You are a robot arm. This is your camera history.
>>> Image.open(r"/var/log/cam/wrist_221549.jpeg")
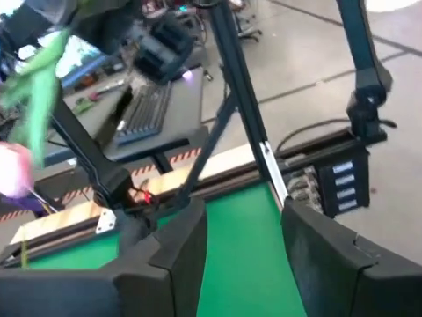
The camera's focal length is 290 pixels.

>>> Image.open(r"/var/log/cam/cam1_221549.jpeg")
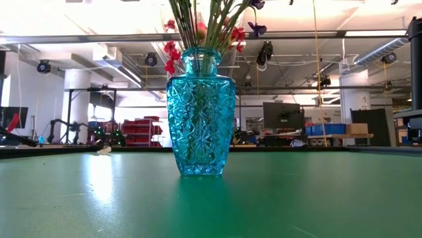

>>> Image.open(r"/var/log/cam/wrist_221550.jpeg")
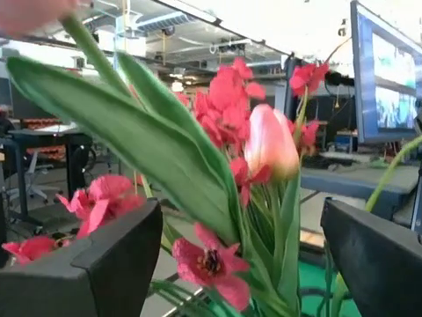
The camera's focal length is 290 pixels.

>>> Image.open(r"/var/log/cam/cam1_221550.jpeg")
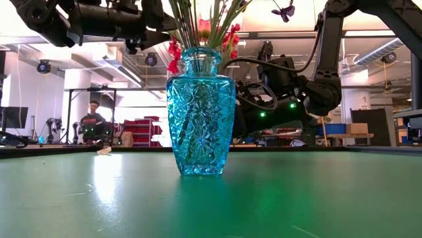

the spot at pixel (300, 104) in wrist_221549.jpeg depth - 2.52 m.
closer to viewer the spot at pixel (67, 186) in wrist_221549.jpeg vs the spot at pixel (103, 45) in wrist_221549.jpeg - The spot at pixel (103, 45) in wrist_221549.jpeg.
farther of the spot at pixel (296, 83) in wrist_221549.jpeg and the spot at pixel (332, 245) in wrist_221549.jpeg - The spot at pixel (296, 83) in wrist_221549.jpeg.
